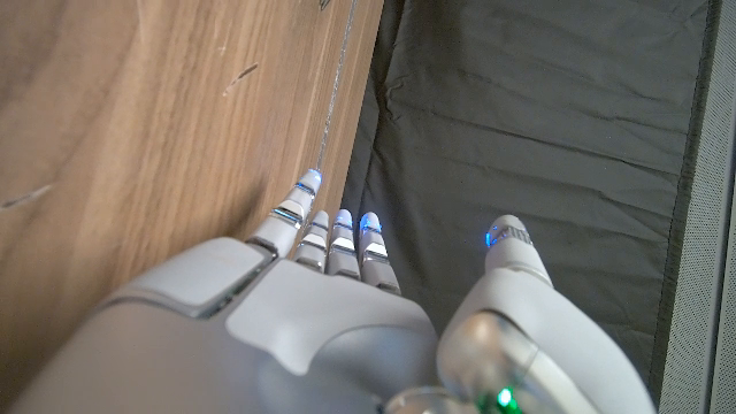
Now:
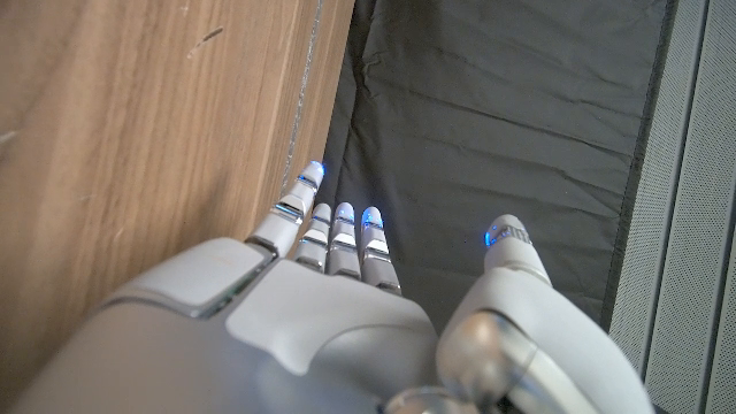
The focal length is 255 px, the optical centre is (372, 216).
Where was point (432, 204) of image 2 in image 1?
[458, 226]
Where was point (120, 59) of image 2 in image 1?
[158, 102]
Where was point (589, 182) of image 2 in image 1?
[630, 203]
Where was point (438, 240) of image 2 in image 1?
[464, 265]
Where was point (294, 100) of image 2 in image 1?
[321, 128]
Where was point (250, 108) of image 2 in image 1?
[279, 139]
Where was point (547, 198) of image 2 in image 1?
[583, 221]
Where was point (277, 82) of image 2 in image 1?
[306, 111]
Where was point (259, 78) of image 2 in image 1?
[289, 110]
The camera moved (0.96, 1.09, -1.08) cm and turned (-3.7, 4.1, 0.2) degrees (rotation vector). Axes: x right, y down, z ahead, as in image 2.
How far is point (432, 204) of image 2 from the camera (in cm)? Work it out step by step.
Same point in image 1: (458, 226)
Lens distortion: small
Corrected for the turn = (458, 226) rotated by (3.7, -4.1, -0.2) degrees = (438, 209)
Disparity in x = 438 - 432 = 6 px, too small to triangulate
Depth by eye ~ 62.9 cm
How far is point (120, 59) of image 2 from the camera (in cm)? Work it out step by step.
Same point in image 1: (158, 102)
Lens distortion: small, but non-square pixels can throw off triangulation
Depth by eye ~ 10.1 cm
